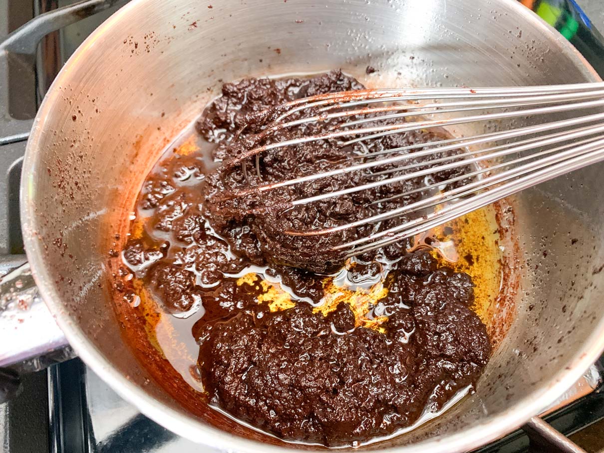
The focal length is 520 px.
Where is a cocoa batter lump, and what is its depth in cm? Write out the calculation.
Pixel: (349, 361)
Edge pixels: (206, 388), (484, 333)
Apparent size = sqrt((484 - 206)**2 + (388 - 333)**2) = 283 px
True size ~ 10.5 cm
Depth = focal length * true size / apparent size = 520 * 10.5 / 283 = 19.3 cm
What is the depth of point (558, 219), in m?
0.21
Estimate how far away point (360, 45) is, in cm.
25.1
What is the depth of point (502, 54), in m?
0.22
